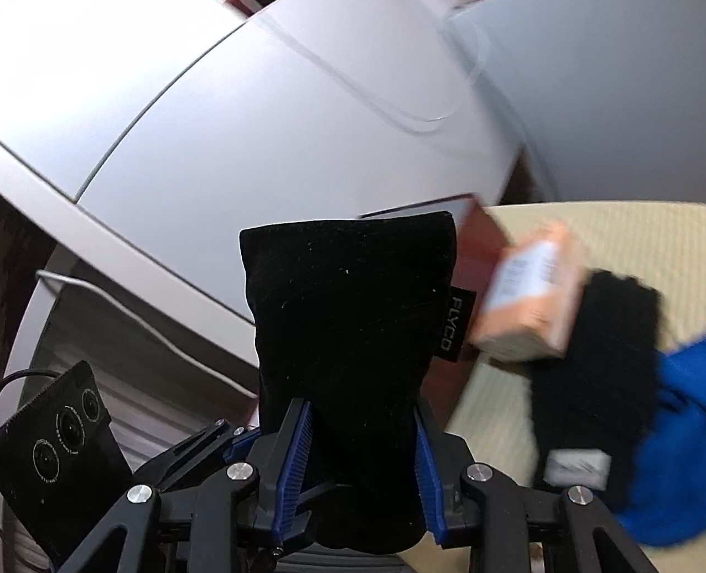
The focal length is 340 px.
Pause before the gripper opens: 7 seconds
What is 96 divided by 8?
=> 12
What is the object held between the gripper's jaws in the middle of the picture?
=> It is a soft black pouch with a small brand tag on its side.
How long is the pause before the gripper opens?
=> 7 seconds
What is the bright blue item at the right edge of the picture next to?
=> A black knitted item with a white label
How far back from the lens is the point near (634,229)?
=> about 24.3 centimeters
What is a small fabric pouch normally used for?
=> Storing and carrying small items
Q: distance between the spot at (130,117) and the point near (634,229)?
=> about 52.5 centimeters
